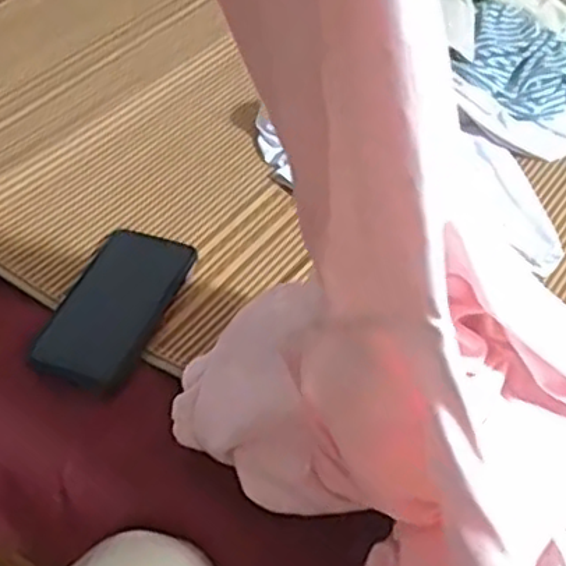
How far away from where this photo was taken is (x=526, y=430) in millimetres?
532

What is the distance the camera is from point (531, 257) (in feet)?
2.210

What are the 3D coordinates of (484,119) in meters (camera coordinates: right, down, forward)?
(0.198, -0.161, 0.794)

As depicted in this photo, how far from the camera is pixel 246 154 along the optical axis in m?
0.784

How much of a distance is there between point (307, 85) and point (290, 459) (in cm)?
23.1

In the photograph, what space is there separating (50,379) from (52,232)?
179mm

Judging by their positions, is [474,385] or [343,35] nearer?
[343,35]

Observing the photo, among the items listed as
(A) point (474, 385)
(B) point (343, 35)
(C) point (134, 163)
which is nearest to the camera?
(B) point (343, 35)

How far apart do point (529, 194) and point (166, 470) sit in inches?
16.22

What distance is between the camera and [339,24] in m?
0.338

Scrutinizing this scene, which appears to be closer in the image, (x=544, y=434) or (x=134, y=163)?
(x=544, y=434)

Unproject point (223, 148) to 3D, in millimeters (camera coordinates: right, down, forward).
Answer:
(-59, -132, 793)

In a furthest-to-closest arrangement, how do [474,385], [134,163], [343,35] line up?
[134,163], [474,385], [343,35]

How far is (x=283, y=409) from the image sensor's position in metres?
0.491

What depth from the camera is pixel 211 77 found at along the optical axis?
0.888 m

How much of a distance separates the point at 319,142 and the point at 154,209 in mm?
375

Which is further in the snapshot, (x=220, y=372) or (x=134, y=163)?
(x=134, y=163)

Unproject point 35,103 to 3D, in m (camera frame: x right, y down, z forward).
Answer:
(-0.267, -0.193, 0.866)

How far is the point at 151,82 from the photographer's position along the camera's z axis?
0.887 meters

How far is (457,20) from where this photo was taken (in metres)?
0.845

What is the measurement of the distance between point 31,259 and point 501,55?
1.699 feet

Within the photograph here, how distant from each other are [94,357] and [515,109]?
509 millimetres

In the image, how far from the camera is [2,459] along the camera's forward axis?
0.576m
